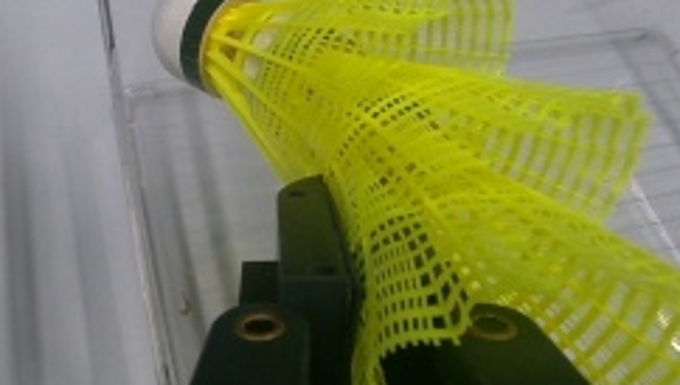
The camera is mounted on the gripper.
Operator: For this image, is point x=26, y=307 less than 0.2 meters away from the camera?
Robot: Yes.
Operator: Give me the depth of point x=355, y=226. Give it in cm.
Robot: Around 9.0 centimeters.
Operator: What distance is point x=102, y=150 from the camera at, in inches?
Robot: Around 8.0 inches.
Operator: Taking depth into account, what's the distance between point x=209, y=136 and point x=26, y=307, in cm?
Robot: Around 8.3 centimeters.
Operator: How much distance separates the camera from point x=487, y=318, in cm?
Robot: Around 7.6 centimeters.
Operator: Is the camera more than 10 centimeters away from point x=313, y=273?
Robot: No.
